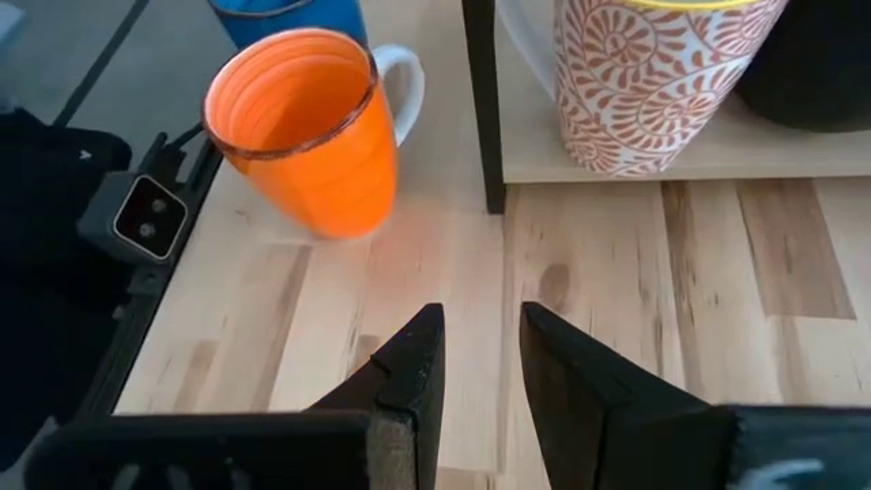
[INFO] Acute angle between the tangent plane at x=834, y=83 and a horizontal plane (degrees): 87°
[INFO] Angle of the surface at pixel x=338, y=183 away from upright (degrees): 2°
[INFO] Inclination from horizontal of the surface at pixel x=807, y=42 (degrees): 89°
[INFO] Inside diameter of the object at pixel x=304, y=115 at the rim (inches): 3.2 inches
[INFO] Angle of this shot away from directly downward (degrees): 30°
